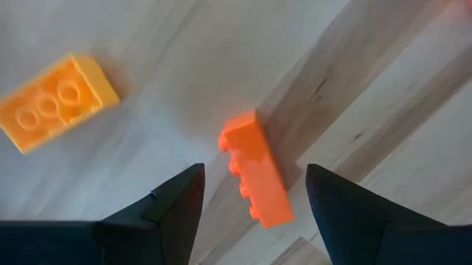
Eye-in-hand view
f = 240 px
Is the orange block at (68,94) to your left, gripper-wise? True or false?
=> true
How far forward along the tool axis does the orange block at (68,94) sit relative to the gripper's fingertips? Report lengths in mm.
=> 40
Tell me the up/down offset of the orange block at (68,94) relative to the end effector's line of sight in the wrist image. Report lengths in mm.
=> up by 30
